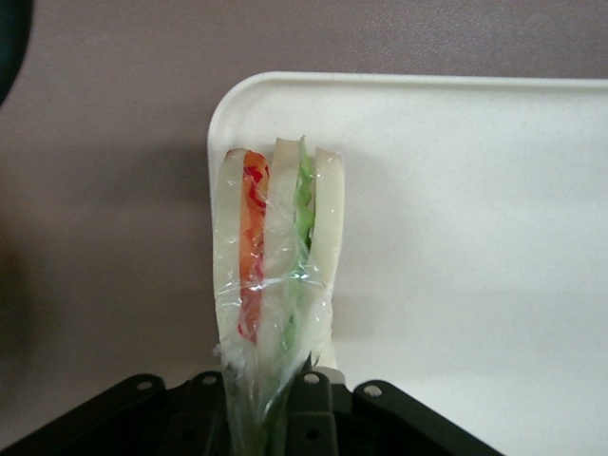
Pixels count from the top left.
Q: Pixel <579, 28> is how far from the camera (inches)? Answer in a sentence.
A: Looking through the camera, pixel <579, 28> is about 6.3 inches away.
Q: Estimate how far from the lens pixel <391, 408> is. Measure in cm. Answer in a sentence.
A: Pixel <391, 408> has a depth from the camera of 10.2 centimetres.
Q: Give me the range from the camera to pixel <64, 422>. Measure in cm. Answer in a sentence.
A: The distance between the lens and pixel <64, 422> is 9.7 centimetres.
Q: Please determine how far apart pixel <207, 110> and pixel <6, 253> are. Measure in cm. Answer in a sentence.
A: The straight-line distance between pixel <207, 110> and pixel <6, 253> is 15.6 centimetres.
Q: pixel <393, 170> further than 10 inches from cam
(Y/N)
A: N
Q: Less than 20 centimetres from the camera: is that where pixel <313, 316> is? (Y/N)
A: Y
